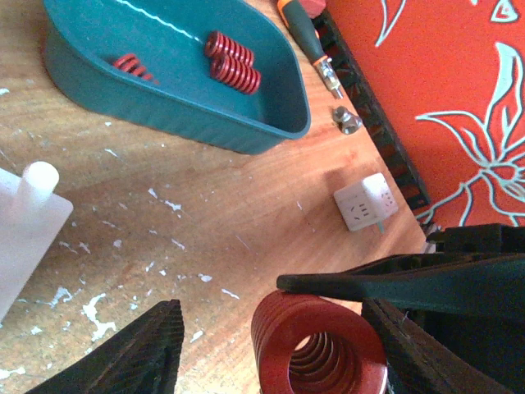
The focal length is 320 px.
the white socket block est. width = 2.8in
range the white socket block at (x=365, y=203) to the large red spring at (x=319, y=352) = 13.2in
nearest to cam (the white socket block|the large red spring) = The large red spring
